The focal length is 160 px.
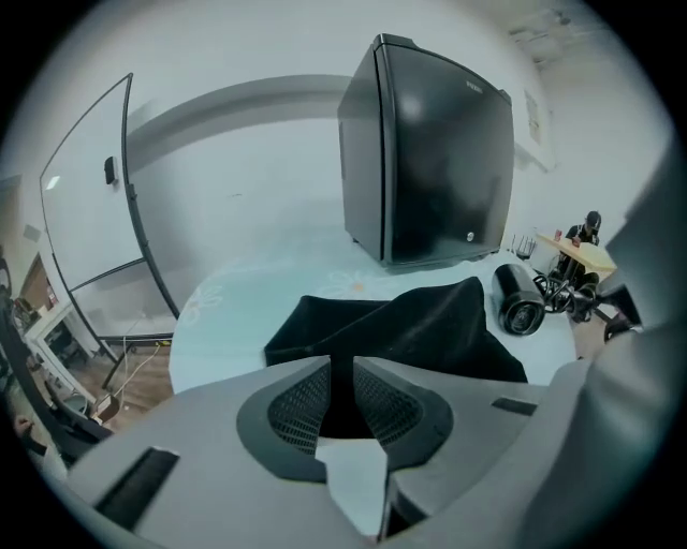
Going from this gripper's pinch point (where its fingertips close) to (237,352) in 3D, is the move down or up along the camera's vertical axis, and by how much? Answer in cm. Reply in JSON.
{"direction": "down", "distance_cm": 5.3}

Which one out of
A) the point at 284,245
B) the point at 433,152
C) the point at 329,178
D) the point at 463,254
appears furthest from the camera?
the point at 329,178

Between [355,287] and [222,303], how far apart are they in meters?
0.274

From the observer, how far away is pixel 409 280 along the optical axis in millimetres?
323

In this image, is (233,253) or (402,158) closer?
(402,158)

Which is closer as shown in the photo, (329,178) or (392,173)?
(392,173)

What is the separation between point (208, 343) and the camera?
0.640ft

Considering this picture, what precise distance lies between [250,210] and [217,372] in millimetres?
788

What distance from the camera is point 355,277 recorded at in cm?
35.0

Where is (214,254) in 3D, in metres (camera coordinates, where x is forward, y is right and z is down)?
(0.758, -0.714, -0.114)

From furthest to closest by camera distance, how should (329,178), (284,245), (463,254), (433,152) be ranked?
(329,178), (284,245), (463,254), (433,152)

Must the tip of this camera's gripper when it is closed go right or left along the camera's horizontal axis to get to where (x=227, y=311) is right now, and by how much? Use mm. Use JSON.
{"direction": "left", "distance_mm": 226}

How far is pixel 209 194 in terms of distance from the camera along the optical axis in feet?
2.073

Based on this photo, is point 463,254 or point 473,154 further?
point 463,254

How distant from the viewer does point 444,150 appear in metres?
0.219

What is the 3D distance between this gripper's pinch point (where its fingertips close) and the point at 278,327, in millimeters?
163

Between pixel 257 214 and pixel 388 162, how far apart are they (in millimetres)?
727

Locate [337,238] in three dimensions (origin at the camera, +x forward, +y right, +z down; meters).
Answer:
(0.620, -0.019, -0.143)

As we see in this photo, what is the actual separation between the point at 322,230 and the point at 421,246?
0.555 metres

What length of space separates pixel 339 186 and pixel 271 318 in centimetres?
76.1

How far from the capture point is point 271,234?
2.621 ft

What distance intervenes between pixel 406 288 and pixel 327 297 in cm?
15.0

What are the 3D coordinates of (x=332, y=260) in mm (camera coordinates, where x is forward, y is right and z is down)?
(442, -28, -42)

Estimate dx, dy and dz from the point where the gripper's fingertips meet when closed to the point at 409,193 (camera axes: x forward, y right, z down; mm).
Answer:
(142, 108, -196)

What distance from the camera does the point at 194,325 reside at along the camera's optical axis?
22.6cm

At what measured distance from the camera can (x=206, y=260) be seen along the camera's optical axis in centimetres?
75.7

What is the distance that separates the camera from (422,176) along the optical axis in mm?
238
